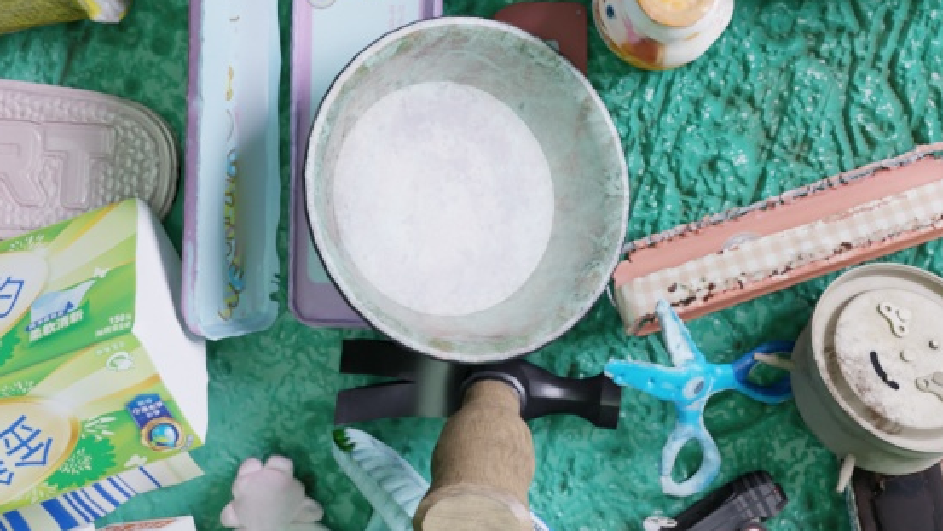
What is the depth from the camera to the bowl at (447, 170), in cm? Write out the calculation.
Edge pixels: (465, 17), (467, 364)
True span across the line of sight ≈ 15.9 cm
Span in pixels = √((467 − 465)² + (364 − 17)²) = 347 px
Focal length ≈ 1560 px
Depth = focal length × true span / span in pixels = 1560 × 15.9 / 347 = 71.5 cm
